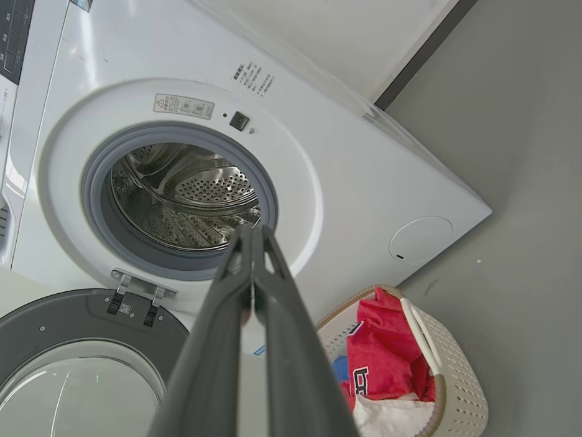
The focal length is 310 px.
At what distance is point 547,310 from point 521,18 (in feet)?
2.139

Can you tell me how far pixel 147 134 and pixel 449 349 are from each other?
54.0cm

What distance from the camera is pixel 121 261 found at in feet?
1.888

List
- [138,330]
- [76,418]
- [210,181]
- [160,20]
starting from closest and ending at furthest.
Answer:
[160,20] < [76,418] < [138,330] < [210,181]

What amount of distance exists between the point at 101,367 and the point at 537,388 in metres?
0.663

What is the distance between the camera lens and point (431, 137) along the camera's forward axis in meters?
0.814

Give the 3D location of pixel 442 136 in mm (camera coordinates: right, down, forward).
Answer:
(359, -199, 786)

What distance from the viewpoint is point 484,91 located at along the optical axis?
73.9 centimetres

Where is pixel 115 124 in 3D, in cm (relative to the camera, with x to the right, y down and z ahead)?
(-24.9, -13.5, 40.7)

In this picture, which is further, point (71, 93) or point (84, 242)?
point (84, 242)

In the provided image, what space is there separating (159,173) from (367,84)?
0.695 metres

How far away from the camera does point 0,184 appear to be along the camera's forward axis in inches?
16.70

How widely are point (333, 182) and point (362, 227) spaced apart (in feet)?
0.368

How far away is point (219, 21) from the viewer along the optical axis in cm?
34.0

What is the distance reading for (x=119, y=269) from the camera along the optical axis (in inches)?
23.07

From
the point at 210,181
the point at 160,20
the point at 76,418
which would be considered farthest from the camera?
the point at 210,181

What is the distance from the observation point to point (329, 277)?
0.622 metres

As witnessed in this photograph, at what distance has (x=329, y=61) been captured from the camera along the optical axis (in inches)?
36.81

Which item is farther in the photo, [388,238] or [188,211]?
[188,211]

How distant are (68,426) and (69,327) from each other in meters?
0.157

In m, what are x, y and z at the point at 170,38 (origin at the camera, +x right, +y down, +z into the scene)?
(-0.141, -0.211, 0.341)

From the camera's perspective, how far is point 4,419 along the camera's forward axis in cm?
40.0

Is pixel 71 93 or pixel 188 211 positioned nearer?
pixel 71 93
